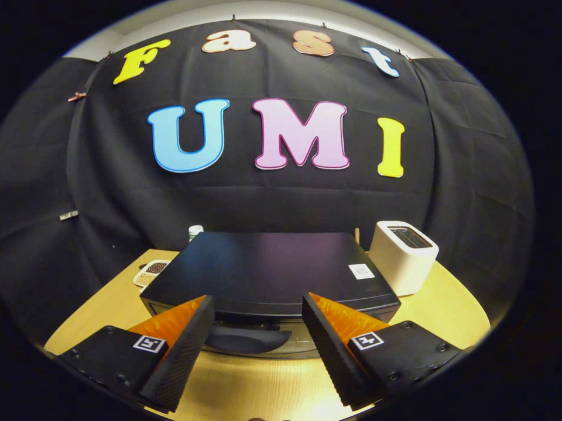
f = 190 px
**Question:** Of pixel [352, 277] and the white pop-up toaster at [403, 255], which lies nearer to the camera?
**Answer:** pixel [352, 277]

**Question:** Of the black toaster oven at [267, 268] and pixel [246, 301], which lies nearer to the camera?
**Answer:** pixel [246, 301]

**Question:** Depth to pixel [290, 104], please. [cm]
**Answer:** 60.7 cm

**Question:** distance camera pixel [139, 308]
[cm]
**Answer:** 30.4 cm

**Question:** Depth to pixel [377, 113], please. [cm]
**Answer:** 64.1 cm

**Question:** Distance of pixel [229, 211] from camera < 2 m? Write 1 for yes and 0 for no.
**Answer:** 1

